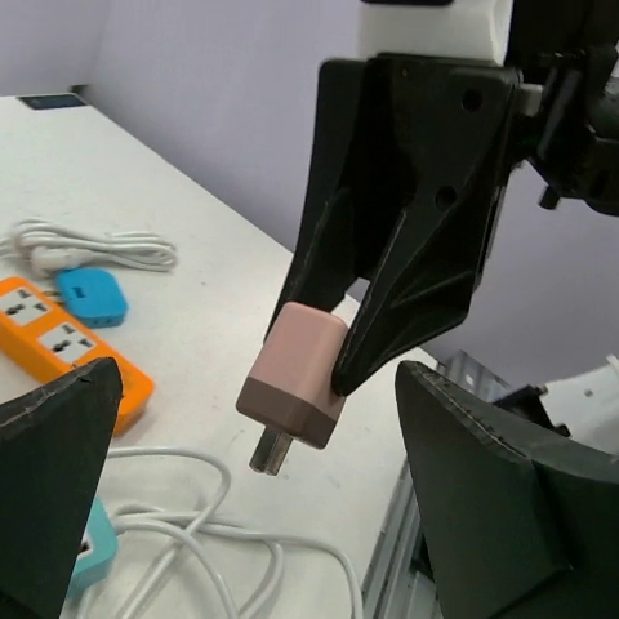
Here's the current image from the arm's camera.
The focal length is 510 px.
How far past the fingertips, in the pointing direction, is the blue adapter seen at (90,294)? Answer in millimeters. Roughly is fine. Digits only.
235
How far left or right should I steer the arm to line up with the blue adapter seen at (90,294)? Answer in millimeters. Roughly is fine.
left: 170
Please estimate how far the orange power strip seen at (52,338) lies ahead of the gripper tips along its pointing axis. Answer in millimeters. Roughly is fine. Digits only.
158
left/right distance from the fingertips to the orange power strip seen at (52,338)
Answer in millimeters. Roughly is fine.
left: 173
